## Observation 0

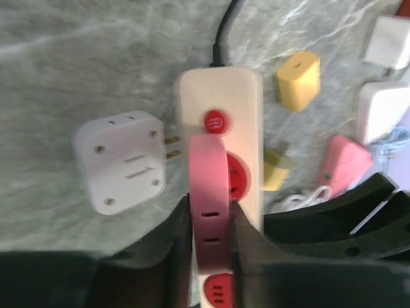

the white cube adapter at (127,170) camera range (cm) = 18.2
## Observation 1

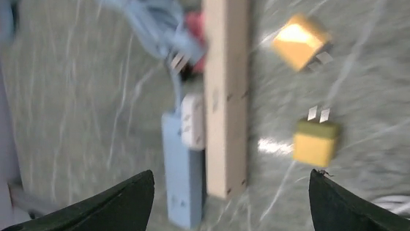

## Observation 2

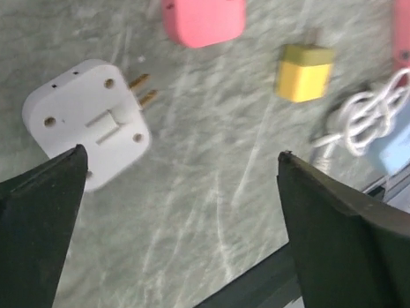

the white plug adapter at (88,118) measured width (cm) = 5.6
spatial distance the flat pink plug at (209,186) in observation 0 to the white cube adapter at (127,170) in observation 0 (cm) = 8.7
